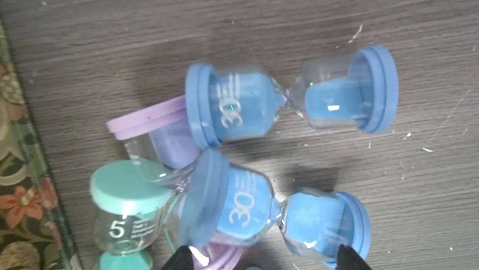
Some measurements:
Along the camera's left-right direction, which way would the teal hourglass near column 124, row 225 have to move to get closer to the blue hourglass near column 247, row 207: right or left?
right
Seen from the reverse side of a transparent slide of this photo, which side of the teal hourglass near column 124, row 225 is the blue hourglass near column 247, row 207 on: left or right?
left
